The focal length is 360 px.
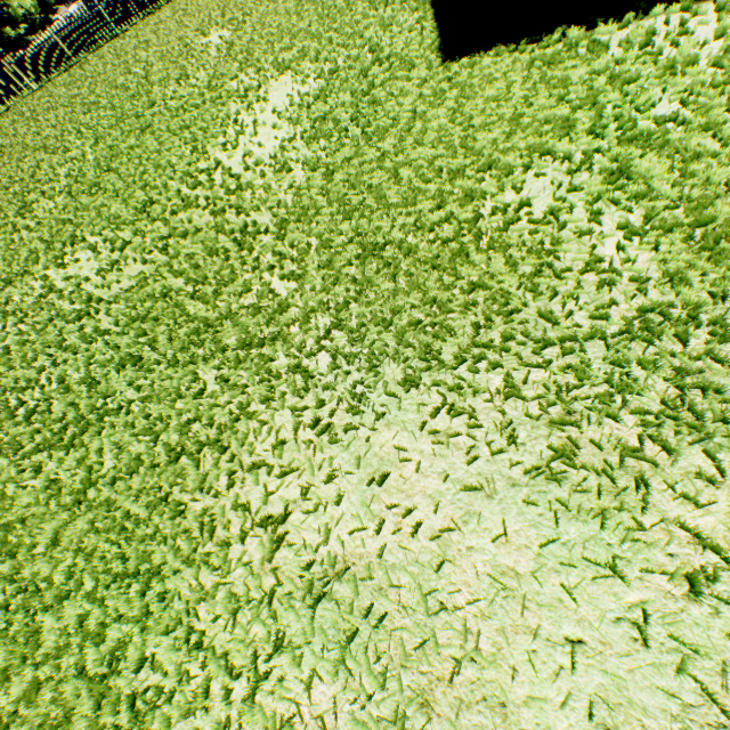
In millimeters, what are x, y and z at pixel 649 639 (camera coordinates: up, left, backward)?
(-1136, -1179, -1512)

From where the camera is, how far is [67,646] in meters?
2.46

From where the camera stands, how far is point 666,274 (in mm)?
2285

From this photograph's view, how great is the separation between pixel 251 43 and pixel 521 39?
22.4 ft

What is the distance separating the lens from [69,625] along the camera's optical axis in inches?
100

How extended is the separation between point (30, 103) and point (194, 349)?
68.0 feet

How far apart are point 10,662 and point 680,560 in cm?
413

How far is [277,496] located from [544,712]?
176cm

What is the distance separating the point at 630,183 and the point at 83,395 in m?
5.28

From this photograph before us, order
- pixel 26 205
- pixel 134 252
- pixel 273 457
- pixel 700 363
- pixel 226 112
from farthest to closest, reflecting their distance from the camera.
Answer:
1. pixel 26 205
2. pixel 226 112
3. pixel 134 252
4. pixel 273 457
5. pixel 700 363

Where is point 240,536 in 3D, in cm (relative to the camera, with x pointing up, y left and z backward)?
(-111, 81, -237)

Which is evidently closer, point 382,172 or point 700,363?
point 700,363

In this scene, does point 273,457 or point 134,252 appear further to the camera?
point 134,252

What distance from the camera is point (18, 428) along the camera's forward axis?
394 centimetres

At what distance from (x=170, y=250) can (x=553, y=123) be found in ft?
15.0

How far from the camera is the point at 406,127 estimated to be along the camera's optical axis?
13.6ft

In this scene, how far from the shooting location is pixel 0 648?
8.50ft

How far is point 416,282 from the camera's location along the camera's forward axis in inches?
116

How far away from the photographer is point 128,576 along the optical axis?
2.55 meters

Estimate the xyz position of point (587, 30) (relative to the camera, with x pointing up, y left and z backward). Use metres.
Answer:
(3.64, -2.42, -3.97)

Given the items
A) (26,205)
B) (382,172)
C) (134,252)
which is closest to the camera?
(382,172)

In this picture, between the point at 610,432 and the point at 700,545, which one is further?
the point at 610,432

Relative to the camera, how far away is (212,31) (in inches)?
410
